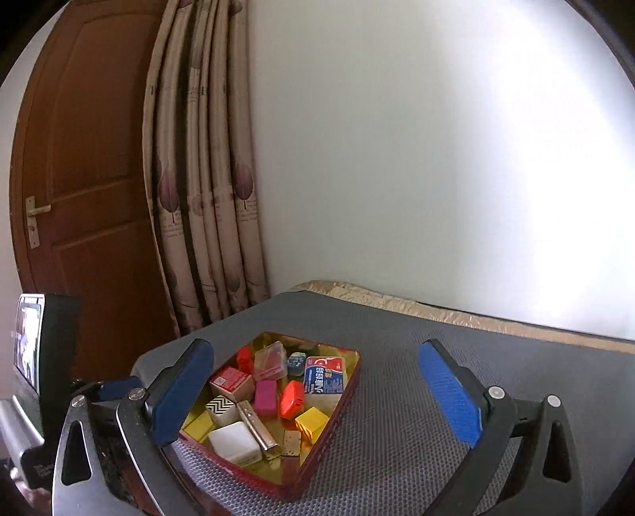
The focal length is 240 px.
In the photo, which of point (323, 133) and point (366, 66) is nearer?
point (366, 66)

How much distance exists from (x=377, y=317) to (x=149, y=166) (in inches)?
31.43

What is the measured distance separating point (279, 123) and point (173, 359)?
0.781 metres

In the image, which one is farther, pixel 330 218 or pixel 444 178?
pixel 330 218

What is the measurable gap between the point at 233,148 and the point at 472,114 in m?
0.789

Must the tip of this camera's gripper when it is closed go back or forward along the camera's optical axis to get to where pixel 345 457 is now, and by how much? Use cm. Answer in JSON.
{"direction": "forward", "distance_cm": 9.4}

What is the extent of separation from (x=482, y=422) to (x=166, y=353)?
52.6 cm

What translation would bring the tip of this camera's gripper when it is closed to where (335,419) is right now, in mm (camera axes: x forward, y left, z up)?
(112, -22, -132)

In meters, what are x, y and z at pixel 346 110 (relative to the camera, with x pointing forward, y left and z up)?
(0.583, -0.089, 0.452)

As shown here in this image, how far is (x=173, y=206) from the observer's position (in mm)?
673

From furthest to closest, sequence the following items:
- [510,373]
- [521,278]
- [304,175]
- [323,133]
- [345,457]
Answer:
[304,175], [323,133], [521,278], [510,373], [345,457]

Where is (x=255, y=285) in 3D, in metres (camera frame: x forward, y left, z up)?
(0.947, 0.233, -0.056)

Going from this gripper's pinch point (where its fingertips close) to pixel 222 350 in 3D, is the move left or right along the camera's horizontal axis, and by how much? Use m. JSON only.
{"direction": "left", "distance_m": 0.182}

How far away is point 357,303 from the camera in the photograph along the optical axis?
619mm

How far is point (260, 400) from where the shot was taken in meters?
0.291

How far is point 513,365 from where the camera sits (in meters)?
0.305

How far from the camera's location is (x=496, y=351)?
0.354m

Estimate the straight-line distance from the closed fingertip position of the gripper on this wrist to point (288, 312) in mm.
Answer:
479

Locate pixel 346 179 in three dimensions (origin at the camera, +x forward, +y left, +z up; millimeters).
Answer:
(653, -89, 256)

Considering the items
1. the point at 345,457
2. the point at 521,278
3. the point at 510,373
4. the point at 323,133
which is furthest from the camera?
the point at 323,133

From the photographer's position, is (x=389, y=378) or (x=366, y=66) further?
(x=366, y=66)

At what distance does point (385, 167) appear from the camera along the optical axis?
571 millimetres

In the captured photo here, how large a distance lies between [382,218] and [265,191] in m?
0.465

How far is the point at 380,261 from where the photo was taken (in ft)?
2.165

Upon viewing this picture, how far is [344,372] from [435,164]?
1.611ft

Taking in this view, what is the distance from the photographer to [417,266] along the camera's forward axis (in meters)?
0.593

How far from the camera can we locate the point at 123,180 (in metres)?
0.653
